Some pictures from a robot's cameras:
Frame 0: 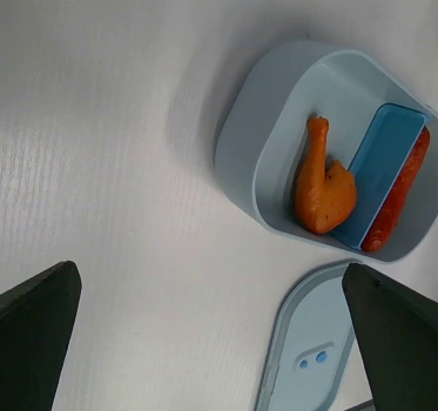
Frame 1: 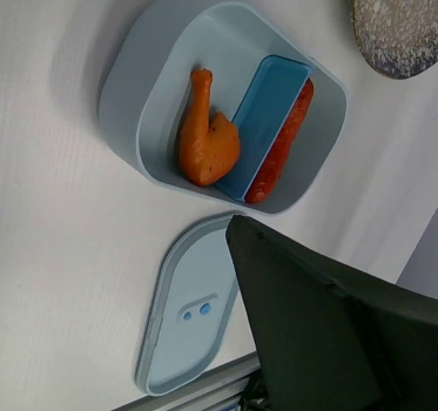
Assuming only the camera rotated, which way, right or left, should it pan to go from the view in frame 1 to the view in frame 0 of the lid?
left

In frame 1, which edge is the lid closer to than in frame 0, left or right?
left

